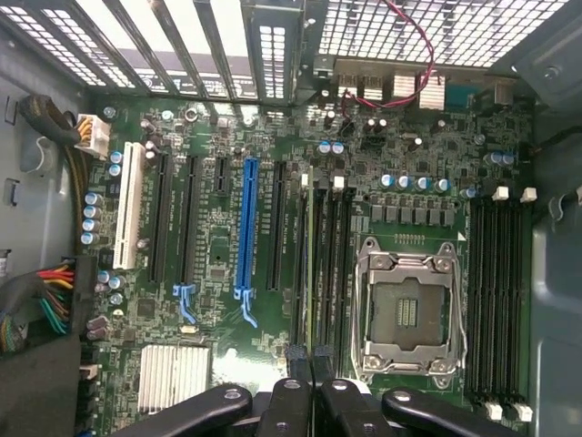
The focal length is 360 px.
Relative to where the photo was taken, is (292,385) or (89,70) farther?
(89,70)

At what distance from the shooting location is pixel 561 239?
0.238 meters

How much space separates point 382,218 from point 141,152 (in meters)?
0.175

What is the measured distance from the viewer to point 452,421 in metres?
0.081

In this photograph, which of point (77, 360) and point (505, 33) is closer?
point (505, 33)

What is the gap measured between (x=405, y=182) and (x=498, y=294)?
0.342ft

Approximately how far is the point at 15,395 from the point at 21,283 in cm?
5.5

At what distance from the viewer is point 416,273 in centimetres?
24.8

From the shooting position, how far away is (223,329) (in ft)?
0.816

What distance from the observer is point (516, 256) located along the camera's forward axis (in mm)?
253

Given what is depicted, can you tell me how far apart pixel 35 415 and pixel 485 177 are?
0.316 metres

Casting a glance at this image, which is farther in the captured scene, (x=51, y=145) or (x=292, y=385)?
(x=51, y=145)

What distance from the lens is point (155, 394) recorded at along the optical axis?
236 mm

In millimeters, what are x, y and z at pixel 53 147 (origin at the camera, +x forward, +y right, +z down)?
(221, -148, -47)

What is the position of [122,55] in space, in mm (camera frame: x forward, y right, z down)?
(203, -96, -96)

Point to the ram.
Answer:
(312, 273)

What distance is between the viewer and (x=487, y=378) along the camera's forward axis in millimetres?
249

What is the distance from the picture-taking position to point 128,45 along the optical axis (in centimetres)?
19.3
